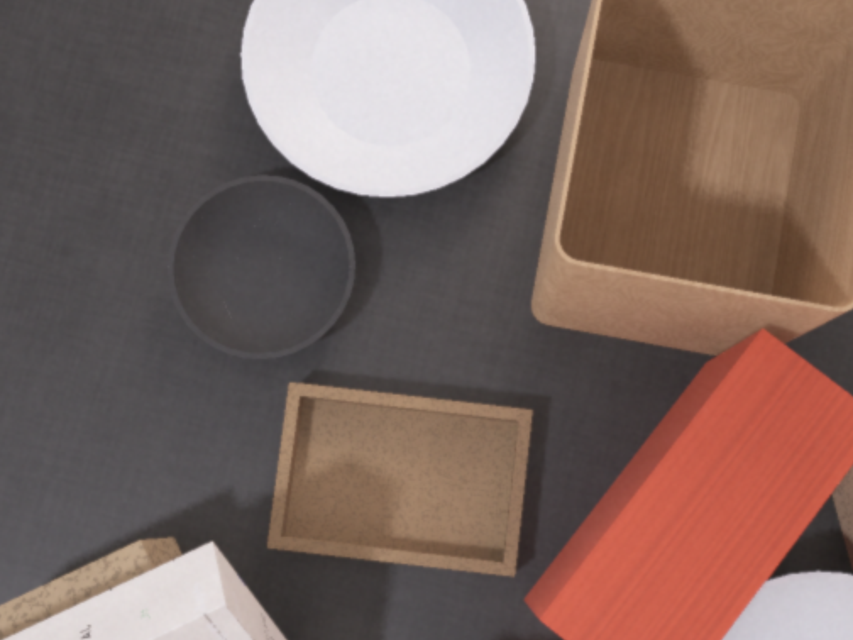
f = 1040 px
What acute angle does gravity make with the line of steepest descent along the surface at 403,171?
56°

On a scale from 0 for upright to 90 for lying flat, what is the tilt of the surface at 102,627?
48°

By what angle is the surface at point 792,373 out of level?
0°

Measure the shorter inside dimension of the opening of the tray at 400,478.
0.072 m

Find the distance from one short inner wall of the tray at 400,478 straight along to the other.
0.113 m

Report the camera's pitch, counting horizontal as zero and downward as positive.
79°

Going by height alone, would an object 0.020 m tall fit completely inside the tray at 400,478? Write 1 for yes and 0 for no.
0

